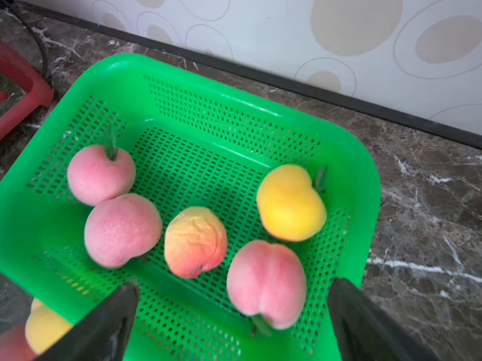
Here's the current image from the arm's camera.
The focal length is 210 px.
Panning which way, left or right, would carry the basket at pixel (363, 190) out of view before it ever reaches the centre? Left
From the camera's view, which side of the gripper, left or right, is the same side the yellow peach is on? Right
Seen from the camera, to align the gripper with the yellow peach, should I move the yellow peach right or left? Left
